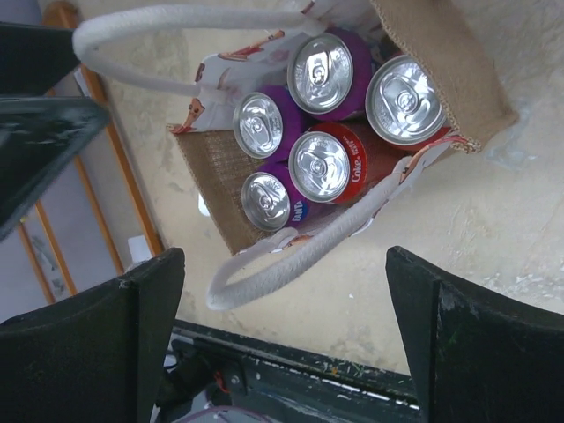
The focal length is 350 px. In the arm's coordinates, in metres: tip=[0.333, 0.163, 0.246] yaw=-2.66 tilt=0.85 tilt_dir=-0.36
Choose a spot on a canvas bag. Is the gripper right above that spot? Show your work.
Canvas bag: at (429, 30)
Going straight down, the gripper lands at: (285, 252)
Error right in the picture ≈ 0.015 m
Error up in the picture ≈ 0.104 m
Picture right, in the arm's axes = (cos(yaw), sin(yaw)) = (cos(-2.66), sin(-2.66)) = (-0.886, -0.463)
Picture up, in the arm's axes = (-sin(yaw), cos(yaw)) = (0.463, -0.886)
Move = error right × picture right + error up × picture up = 0.015 × (-0.886, -0.463) + 0.104 × (0.463, -0.886) = (0.035, -0.099) m
Goal = tip + move = (0.333, 0.163) + (0.035, -0.099) = (0.368, 0.064) m
Length of the move = √(0.035² + (-0.099)²) = 0.105 m
Lined up (within 0.02 m)? 0.105 ≥ 0.02, so no
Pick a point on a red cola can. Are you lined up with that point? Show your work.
Red cola can: at (337, 160)
Going straight down, the gripper lands at: (285, 252)
Error right in the picture ≈ -0.040 m, after correcting for the viewing angle (in raw pixels, the point is right of the landing spot)
Error up in the picture ≈ 0.023 m
Picture right, in the arm's axes = (cos(yaw), sin(yaw)) = (cos(-2.66), sin(-2.66)) = (-0.886, -0.463)
Picture up, in the arm's axes = (-sin(yaw), cos(yaw)) = (0.463, -0.886)
Move = error right × picture right + error up × picture up = -0.040 × (-0.886, -0.463) + 0.023 × (0.463, -0.886) = (0.046, -0.002) m
Goal = tip + move = (0.333, 0.163) + (0.046, -0.002) = (0.379, 0.161) m
Length of the move = √(0.046² + (-0.002)²) = 0.046 m
Lined up (within 0.02 m)? 0.046 ≥ 0.02, so no
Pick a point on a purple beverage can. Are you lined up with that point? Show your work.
Purple beverage can: at (330, 68)
Going straight down, the gripper lands at: (285, 252)
Error right in the picture ≈ -0.047 m, after correcting for the viewing angle (in raw pixels, the point is right of the landing spot)
Error up in the picture ≈ 0.087 m
Picture right, in the arm's axes = (cos(yaw), sin(yaw)) = (cos(-2.66), sin(-2.66)) = (-0.886, -0.463)
Picture up, in the arm's axes = (-sin(yaw), cos(yaw)) = (0.463, -0.886)
Move = error right × picture right + error up × picture up = -0.047 × (-0.886, -0.463) + 0.087 × (0.463, -0.886) = (0.082, -0.055) m
Goal = tip + move = (0.333, 0.163) + (0.082, -0.055) = (0.415, 0.108) m
Length of the move = √(0.082² + (-0.055)²) = 0.099 m
Lined up (within 0.02 m)? 0.099 ≥ 0.02, so no
